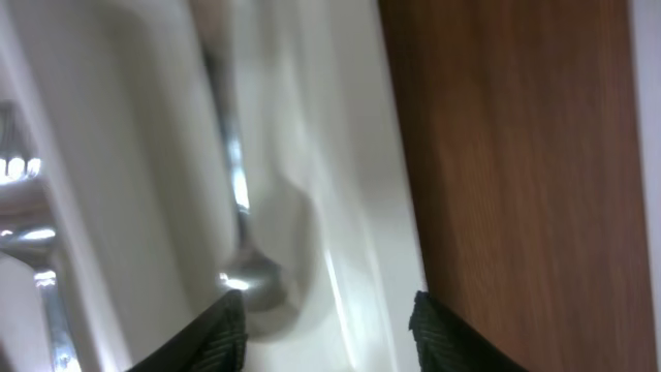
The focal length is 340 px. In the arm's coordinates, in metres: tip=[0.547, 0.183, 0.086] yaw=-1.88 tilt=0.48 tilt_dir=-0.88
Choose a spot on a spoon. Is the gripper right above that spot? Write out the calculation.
Spoon: at (253, 274)
Going straight down, the gripper lands at: (284, 246)
Error right in the picture ≈ -0.016 m
Error up in the picture ≈ -0.012 m
Picture right, in the arm's axes = (cos(yaw), sin(yaw)) = (cos(-1.88), sin(-1.88)) = (-0.304, -0.953)
Picture up, in the arm's axes = (-sin(yaw), cos(yaw)) = (0.953, -0.304)
Move = error right × picture right + error up × picture up = -0.016 × (-0.304, -0.953) + (-0.012) × (0.953, -0.304) = (-0.007, 0.019) m
Goal = tip + move = (0.547, 0.183) + (-0.007, 0.019) = (0.540, 0.202) m
Distance to move = √((-0.007)² + 0.019²) = 0.02025 m
Lined up (within 0.02 m)? 0.02025 ≥ 0.02, so no
